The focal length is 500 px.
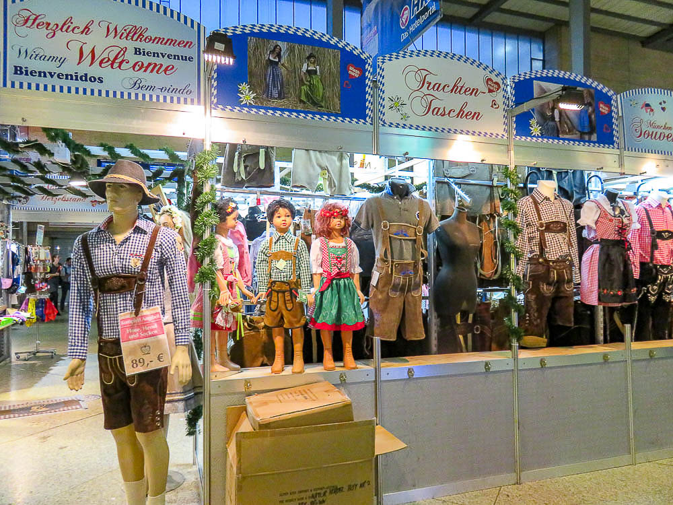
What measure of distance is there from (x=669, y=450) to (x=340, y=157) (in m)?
3.61

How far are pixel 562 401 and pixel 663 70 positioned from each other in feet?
36.4

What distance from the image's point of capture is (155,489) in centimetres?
261

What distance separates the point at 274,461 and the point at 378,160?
9.94 ft

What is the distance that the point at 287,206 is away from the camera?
3318mm

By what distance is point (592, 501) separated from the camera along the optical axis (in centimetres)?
334

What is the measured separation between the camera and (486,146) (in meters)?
3.99

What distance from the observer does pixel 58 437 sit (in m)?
4.49

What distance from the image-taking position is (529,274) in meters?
4.04

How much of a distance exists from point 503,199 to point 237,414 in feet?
8.62

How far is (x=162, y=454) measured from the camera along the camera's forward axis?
264 cm

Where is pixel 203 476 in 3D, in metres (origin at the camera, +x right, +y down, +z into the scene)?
(-0.82, 1.38, 3.11)

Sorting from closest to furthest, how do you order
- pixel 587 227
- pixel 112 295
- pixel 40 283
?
pixel 112 295 → pixel 587 227 → pixel 40 283

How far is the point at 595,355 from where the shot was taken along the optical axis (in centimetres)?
398

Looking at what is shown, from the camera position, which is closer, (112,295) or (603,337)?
(112,295)

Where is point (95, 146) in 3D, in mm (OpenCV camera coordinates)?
(-1629, -718, 3412)

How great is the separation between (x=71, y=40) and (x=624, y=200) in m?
4.48

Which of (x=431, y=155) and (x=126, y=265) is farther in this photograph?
(x=431, y=155)

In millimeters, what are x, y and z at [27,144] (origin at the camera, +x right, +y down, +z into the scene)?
(-2198, -768, 3582)

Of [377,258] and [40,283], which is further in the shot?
[40,283]

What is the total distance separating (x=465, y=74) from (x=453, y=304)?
71.0 inches

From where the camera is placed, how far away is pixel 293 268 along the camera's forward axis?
327 centimetres

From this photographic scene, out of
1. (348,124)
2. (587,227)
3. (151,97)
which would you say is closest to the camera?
(151,97)
